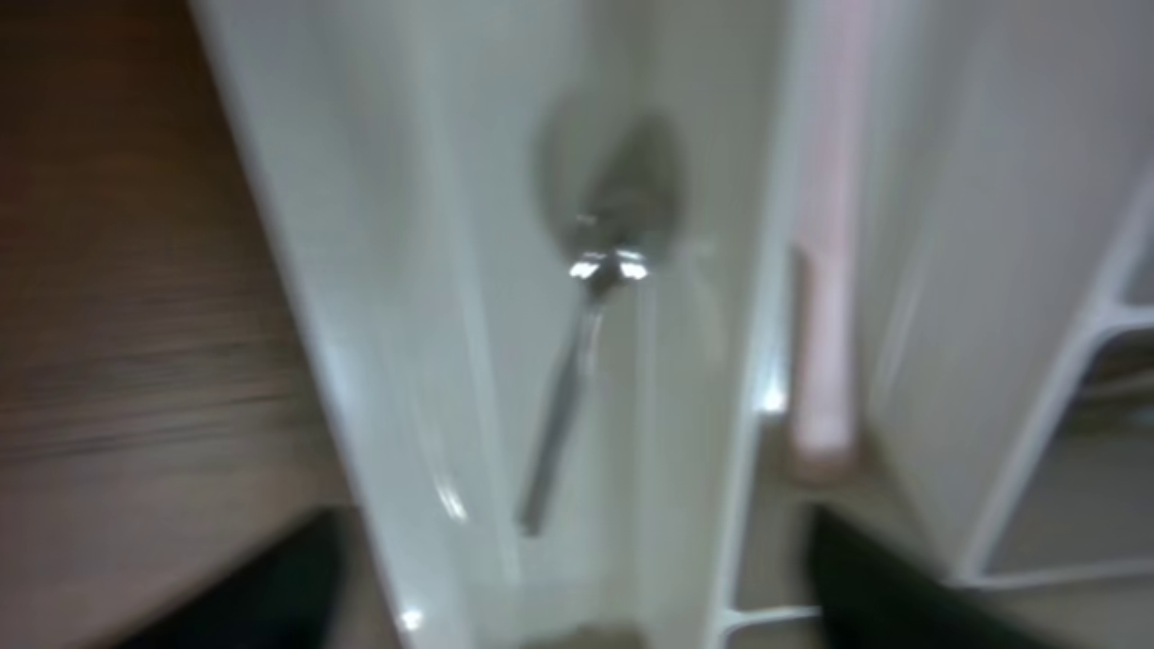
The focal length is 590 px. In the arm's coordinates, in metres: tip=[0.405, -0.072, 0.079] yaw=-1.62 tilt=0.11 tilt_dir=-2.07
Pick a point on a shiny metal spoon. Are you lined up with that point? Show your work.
Shiny metal spoon: pixel (619, 235)
Where the gripper would land: (547, 295)
Error right in the image ≈ 0.020 m
Error up in the image ≈ 0.018 m
Image right, in the arm's axes = (cos(yaw), sin(yaw)) = (cos(-1.62), sin(-1.62)) = (-0.049, -0.999)
Image up, in the arm's axes = (-sin(yaw), cos(yaw)) = (0.999, -0.049)
Move = error right × image right + error up × image up = 0.020 × (-0.049, -0.999) + 0.018 × (0.999, -0.049) = (0.017, -0.021) m
Goal = tip + move = (0.405, -0.072) + (0.017, -0.021) = (0.422, -0.093) m
Distance to move = √(0.017² + (-0.021)²) = 0.027 m
Lined up (within 0.02 m)? 0.027 ≥ 0.02, so no
